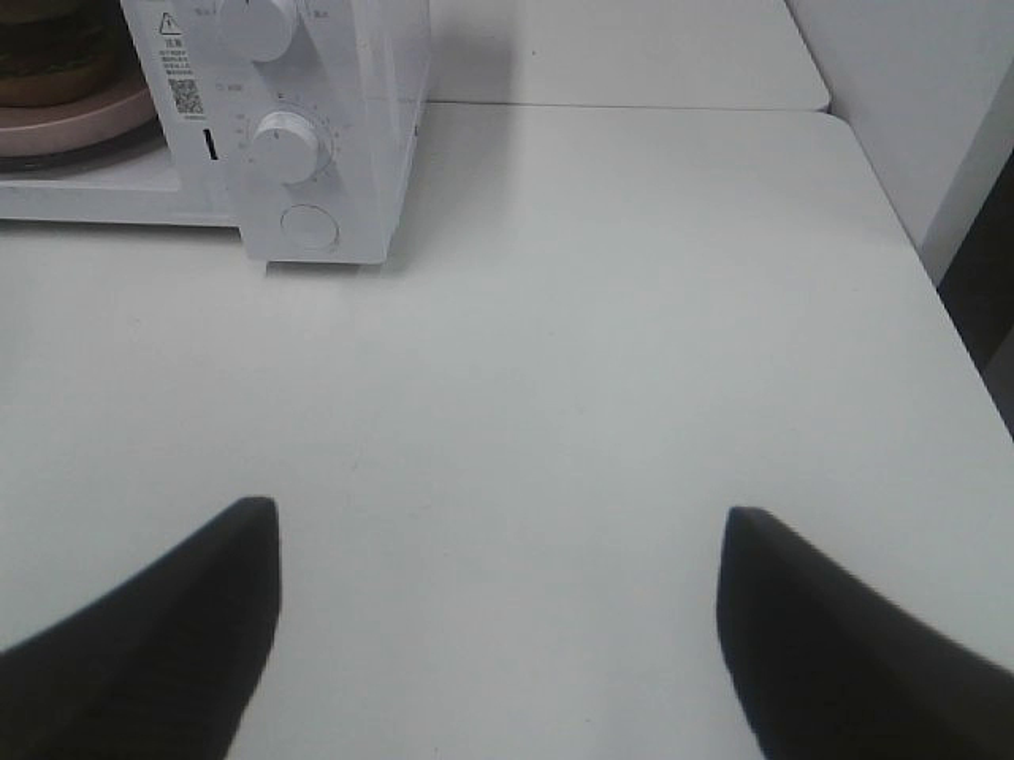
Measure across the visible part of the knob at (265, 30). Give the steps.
Physical span ≈ 3.8 cm
Edge pixels: (219, 30), (295, 30)
Span in pixels = 295 - 219 = 76 px
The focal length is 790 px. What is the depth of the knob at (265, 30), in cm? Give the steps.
Distance = focal length × physical span / span in pixels = 790 × 3.8 / 76 = 39.5 cm
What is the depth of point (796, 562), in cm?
10.3
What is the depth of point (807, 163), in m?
0.642
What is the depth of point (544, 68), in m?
0.748
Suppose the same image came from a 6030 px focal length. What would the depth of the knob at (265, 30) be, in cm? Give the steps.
Distance = focal length × physical span / span in pixels = 6030 × 3.8 / 76 = 301.5 cm
